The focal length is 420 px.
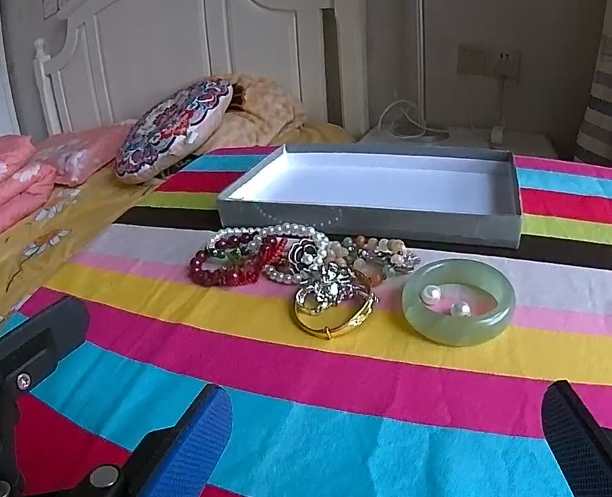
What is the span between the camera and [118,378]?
274 millimetres

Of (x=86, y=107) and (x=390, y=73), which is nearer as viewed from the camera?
(x=390, y=73)

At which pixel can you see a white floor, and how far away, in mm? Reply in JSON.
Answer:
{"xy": [385, 185], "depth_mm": 468}

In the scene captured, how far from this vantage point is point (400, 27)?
1.047m

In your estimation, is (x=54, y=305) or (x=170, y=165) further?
(x=170, y=165)

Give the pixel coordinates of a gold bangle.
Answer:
(333, 313)

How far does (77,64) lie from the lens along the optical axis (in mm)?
1512

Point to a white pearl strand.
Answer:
(289,233)

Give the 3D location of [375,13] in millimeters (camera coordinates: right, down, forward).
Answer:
(166, -666, 1052)

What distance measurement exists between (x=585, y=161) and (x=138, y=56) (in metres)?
1.490

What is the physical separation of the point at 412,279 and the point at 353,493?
0.512ft

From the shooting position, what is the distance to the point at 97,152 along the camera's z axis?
52.12 inches

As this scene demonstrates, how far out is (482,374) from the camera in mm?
228

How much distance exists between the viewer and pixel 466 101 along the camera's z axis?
108.4 centimetres

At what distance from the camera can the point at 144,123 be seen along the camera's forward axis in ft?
3.686

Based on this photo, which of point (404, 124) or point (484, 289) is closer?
point (484, 289)

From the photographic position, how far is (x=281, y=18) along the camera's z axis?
1.145m

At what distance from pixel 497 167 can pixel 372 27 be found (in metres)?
0.819

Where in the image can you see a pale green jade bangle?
(460, 302)

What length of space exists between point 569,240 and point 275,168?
0.352m

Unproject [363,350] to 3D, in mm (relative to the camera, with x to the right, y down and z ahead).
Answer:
(36, 65, 263)
